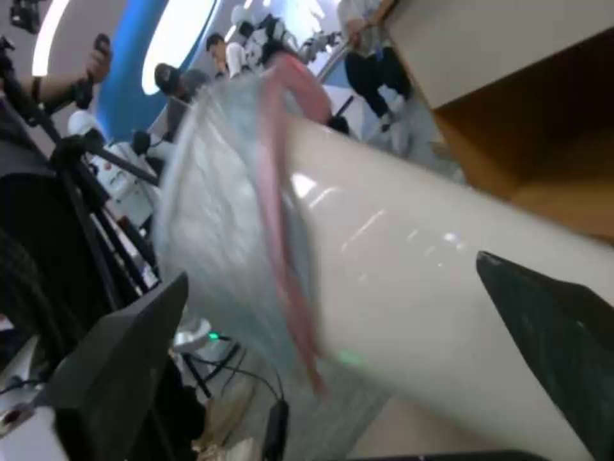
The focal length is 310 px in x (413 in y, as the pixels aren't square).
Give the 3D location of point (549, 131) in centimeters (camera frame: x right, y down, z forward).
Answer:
(49.4, -15.5, 62.7)

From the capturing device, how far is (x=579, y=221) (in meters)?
0.473

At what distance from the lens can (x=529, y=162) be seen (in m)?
0.629

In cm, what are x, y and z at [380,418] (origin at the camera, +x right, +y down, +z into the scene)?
(14.5, 27.1, 60.5)

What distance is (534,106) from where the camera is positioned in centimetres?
62.6

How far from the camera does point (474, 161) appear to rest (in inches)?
23.86

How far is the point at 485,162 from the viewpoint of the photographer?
611 mm

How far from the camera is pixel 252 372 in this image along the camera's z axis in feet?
4.489

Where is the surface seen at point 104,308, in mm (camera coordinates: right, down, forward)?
(-514, 145, 790)

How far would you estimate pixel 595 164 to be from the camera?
49.9 centimetres

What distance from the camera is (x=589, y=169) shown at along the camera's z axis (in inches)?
19.82

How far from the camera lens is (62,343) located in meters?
0.737
